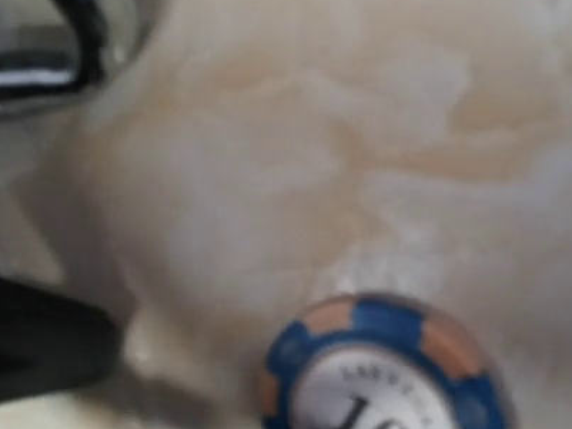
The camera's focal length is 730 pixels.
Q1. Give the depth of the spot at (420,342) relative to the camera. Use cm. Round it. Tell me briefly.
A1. The distance between the lens and the spot at (420,342) is 10 centimetres.

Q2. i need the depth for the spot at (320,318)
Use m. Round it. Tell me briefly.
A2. Looking through the camera, the spot at (320,318) is about 0.11 metres away.

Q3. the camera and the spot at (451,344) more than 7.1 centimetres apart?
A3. yes

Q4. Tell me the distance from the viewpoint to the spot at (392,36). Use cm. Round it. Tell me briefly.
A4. The spot at (392,36) is at a depth of 9 centimetres.

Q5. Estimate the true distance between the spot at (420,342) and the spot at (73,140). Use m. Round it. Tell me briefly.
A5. Straight-line distance, the spot at (420,342) to the spot at (73,140): 0.07 metres.

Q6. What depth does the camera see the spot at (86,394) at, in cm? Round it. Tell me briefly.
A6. The spot at (86,394) lies at roughly 14 centimetres from the camera.

